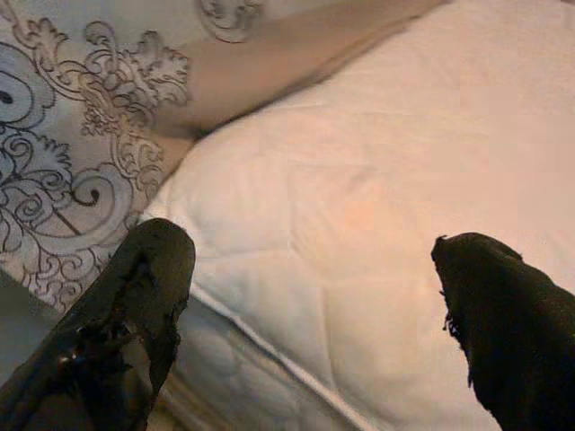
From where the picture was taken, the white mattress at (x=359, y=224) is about 333 millimeters away.
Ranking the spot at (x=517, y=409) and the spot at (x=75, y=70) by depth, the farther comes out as the spot at (x=75, y=70).
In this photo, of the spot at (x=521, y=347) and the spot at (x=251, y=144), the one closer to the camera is the spot at (x=521, y=347).
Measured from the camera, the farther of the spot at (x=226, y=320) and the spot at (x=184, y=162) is the spot at (x=184, y=162).
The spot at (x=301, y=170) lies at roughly 373 millimeters from the camera.
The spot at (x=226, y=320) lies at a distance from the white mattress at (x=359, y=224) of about 145 millimeters.
